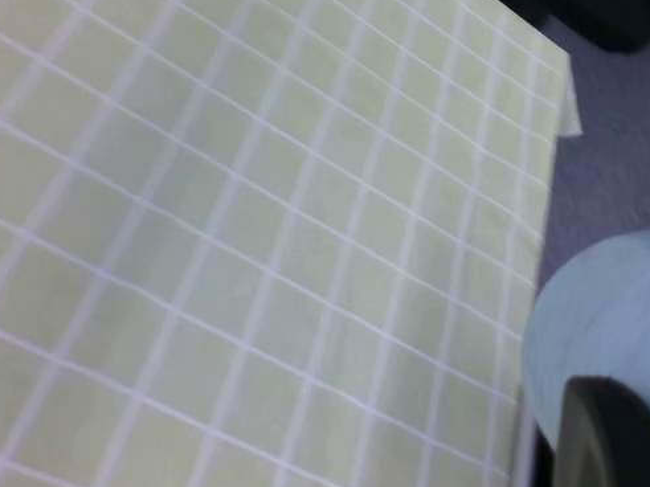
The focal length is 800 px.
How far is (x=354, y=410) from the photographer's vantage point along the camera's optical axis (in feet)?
1.481

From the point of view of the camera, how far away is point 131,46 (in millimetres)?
491

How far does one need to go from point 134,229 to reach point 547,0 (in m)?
1.649

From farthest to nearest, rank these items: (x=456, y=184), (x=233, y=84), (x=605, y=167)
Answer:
(x=605, y=167) > (x=456, y=184) > (x=233, y=84)

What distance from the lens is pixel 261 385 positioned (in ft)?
1.401

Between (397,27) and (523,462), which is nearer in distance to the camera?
(523,462)

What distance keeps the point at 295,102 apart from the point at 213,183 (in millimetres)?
103

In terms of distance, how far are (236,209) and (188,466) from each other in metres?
0.154

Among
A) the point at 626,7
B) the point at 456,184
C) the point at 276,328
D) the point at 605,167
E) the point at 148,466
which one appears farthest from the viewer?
the point at 605,167

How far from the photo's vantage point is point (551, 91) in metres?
0.727

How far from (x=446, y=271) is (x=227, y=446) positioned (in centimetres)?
21.1

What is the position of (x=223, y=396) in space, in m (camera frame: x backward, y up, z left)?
(-0.413, -0.078, 0.052)

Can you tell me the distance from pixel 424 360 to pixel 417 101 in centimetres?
21.6

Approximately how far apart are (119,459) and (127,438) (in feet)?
0.035

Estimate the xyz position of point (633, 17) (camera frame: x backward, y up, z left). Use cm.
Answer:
(-192.7, 53.9, -73.4)

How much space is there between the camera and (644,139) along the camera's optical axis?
2.537 meters

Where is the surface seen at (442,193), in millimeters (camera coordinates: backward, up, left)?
(-580, 36, -85)

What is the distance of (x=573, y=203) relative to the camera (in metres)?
2.183

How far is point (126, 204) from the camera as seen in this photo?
437mm

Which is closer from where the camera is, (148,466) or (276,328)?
(148,466)

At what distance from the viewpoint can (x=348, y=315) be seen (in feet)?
1.579

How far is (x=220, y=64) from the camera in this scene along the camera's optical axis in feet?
1.717

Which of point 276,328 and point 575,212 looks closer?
point 276,328
